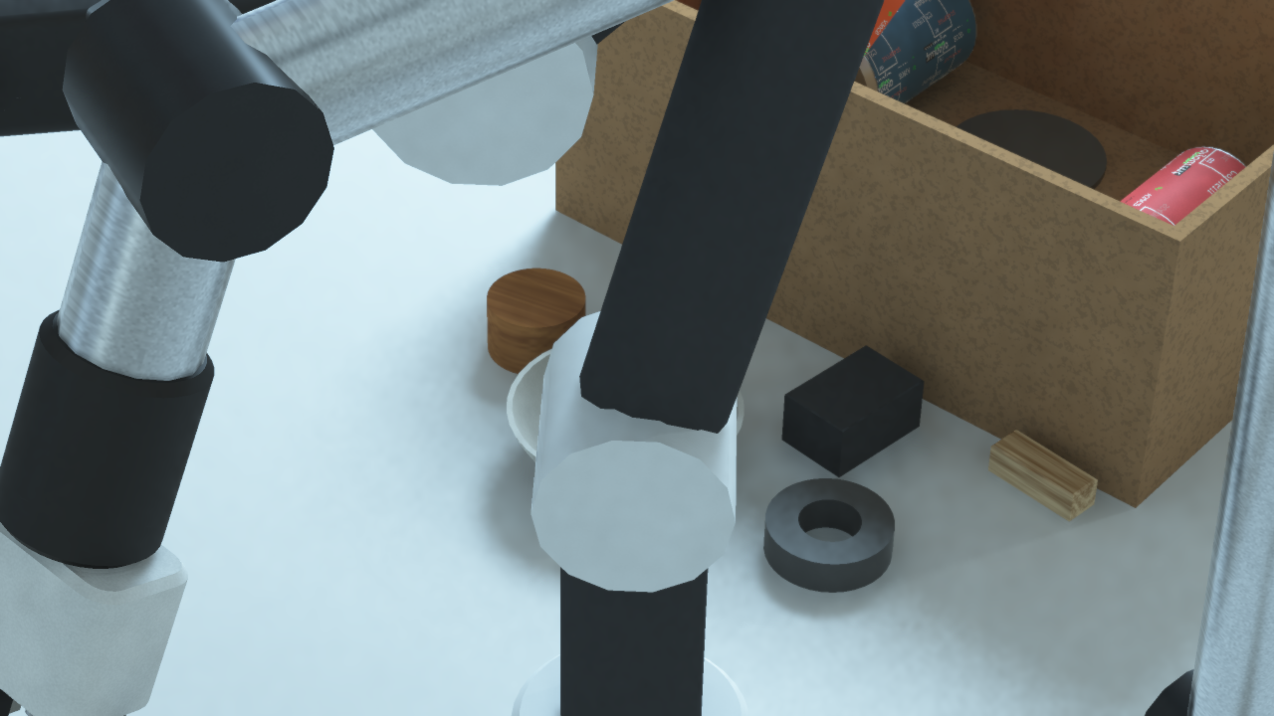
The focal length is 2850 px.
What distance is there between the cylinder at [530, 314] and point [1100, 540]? 33 cm.
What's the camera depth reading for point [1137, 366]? 142 cm.
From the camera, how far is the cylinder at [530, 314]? 154 cm.
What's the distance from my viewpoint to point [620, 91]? 158 cm.
